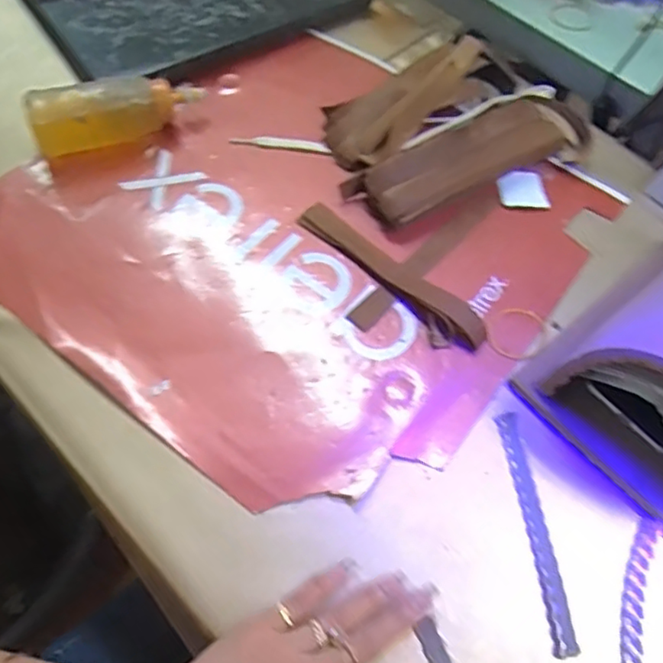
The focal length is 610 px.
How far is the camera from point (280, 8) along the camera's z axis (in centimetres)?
60.2

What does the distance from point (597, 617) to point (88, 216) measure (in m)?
0.46

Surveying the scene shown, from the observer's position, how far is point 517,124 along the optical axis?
515 millimetres

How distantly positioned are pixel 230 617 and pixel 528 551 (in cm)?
18.5

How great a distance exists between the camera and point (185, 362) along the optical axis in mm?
423

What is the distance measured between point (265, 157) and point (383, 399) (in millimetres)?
240

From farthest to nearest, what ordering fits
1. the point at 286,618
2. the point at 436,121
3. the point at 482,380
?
1. the point at 436,121
2. the point at 482,380
3. the point at 286,618

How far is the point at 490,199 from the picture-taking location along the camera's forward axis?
0.51m

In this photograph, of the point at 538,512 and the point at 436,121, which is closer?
the point at 538,512

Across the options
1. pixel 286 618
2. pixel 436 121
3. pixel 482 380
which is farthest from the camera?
pixel 436 121

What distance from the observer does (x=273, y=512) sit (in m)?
0.38

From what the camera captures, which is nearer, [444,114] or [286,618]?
[286,618]

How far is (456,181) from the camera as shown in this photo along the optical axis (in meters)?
0.49

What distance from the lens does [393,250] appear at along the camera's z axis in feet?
1.59

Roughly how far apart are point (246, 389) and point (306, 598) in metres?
0.14

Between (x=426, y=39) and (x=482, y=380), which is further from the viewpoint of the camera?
(x=426, y=39)

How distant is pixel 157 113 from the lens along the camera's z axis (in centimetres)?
51.6

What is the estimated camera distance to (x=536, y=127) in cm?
51.4

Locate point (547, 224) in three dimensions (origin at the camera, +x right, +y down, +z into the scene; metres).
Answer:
(0.182, -0.090, 0.512)

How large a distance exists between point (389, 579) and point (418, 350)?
157 millimetres

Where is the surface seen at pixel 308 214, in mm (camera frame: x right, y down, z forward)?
(-18, -95, 494)

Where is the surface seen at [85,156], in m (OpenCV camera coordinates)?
(-0.206, -0.146, 0.507)

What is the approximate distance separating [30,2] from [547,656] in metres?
0.67
